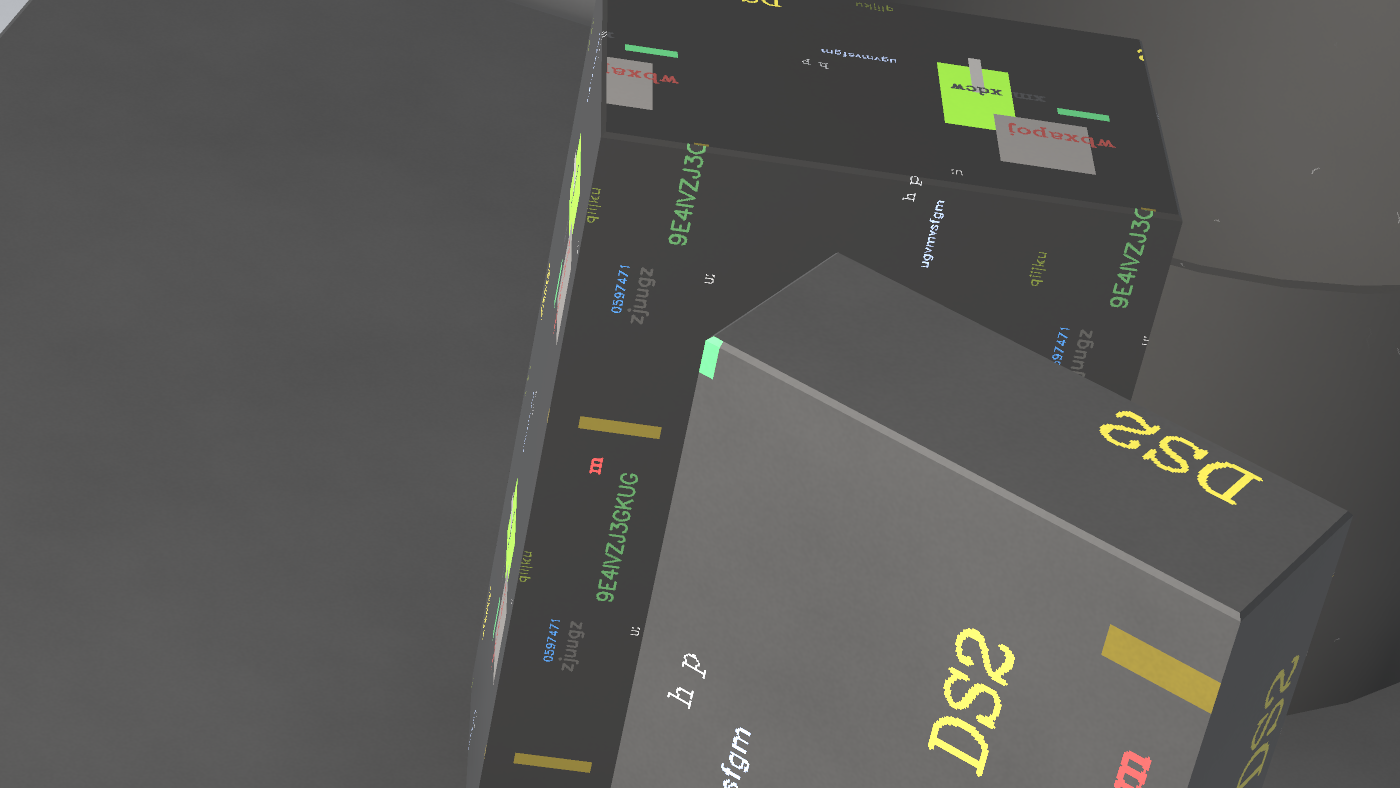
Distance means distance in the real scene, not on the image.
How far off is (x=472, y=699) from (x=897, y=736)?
220mm

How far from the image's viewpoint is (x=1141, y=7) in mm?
962

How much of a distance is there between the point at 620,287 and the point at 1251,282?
15.9 centimetres

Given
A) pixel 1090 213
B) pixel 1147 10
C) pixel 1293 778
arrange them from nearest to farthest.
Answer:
pixel 1090 213
pixel 1293 778
pixel 1147 10

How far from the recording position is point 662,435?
69.7cm

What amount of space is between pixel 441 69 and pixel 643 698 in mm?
427

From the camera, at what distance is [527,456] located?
0.73 metres

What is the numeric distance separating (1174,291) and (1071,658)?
22.3 cm

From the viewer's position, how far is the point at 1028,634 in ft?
1.88

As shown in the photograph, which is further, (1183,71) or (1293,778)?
(1183,71)

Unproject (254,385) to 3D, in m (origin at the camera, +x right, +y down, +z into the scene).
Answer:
(-0.103, -0.002, 0.887)

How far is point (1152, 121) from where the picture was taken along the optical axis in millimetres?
700

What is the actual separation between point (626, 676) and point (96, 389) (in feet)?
0.65

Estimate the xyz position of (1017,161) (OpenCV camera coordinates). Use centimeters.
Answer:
(5.6, -4.1, 67.9)

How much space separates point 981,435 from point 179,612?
28.5 centimetres

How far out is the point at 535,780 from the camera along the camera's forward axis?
742mm

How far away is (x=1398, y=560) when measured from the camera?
83.6cm

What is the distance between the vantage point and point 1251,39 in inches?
37.83

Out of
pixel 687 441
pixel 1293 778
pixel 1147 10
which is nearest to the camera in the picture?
pixel 687 441

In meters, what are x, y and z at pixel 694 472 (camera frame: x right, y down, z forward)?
(-0.001, 0.012, 0.597)

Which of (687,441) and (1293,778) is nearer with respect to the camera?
(687,441)

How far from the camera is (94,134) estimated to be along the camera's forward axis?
37.99 inches
